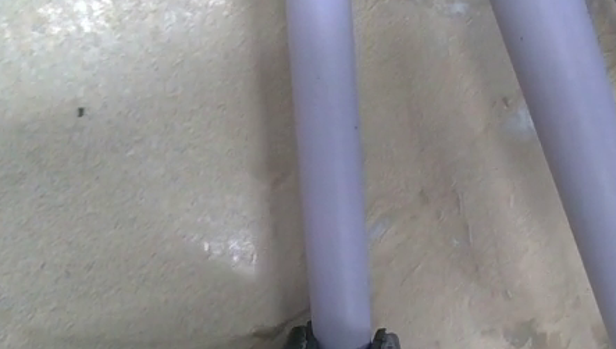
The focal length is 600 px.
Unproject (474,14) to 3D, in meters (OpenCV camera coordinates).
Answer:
(0.046, -0.043, 0.163)

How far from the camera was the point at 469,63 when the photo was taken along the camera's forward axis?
0.164 m

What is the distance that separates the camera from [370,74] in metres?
0.151

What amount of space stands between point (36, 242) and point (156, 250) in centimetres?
2.3

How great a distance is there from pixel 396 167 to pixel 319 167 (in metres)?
0.038

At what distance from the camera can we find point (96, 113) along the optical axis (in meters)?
0.127

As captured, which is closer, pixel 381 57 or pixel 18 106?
pixel 18 106

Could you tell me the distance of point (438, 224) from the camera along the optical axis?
6.46 inches

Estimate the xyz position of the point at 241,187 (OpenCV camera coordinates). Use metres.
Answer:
(-0.015, 0.003, 0.140)

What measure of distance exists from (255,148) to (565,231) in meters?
0.108

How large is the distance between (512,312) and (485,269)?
0.019 m

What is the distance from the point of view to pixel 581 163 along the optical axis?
0.131 m

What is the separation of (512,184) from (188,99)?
0.318ft

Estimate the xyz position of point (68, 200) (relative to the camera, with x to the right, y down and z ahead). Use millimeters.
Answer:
(-47, 6, 125)

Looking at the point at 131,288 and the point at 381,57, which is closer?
the point at 131,288

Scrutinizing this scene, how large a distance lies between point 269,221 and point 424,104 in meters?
0.052

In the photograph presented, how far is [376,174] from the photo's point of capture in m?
0.154

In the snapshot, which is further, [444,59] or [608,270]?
[444,59]

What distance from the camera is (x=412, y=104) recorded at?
15.7 cm

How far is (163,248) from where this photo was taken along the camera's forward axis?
133 millimetres

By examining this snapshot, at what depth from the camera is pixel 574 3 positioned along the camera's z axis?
4.74 inches
